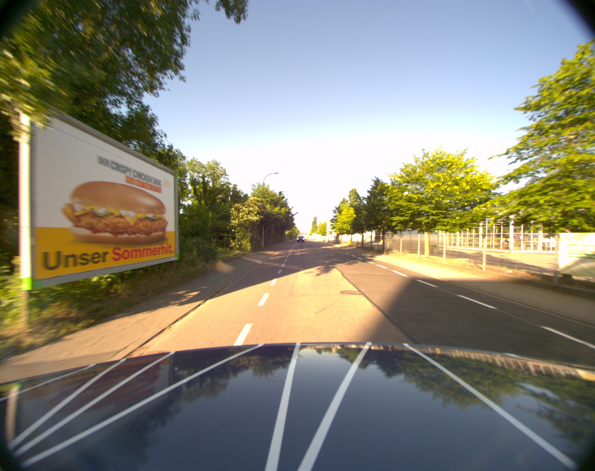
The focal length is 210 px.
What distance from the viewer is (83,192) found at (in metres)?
3.86

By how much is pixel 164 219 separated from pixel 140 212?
99 cm

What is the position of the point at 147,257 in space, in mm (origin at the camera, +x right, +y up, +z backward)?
(-4004, -525, -5517)

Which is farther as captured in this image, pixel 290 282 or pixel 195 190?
pixel 195 190

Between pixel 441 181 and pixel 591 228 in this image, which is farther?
pixel 441 181

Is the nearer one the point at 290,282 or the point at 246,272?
the point at 290,282

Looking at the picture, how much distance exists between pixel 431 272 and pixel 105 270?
12.3m

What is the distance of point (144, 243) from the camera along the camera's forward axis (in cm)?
542

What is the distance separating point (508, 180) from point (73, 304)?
12.4 meters

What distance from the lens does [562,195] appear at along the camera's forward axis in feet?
20.9

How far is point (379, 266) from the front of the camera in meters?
11.7

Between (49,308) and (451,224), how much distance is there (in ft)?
51.6

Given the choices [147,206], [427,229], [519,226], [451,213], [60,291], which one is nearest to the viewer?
[60,291]

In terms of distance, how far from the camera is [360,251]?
882 inches

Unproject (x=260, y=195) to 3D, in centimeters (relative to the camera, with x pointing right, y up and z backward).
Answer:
(-385, 434, -2124)

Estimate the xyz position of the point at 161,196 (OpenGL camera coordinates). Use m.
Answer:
(-4.02, 1.19, -6.12)

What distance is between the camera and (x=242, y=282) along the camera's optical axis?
310 inches

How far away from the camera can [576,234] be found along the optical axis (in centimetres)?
707

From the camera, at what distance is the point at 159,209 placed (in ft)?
19.7

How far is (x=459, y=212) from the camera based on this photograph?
11908 millimetres

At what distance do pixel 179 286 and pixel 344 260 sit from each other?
9926 mm

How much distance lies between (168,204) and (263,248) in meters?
17.1

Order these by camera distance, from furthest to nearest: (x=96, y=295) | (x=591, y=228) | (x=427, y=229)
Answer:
(x=427, y=229), (x=591, y=228), (x=96, y=295)
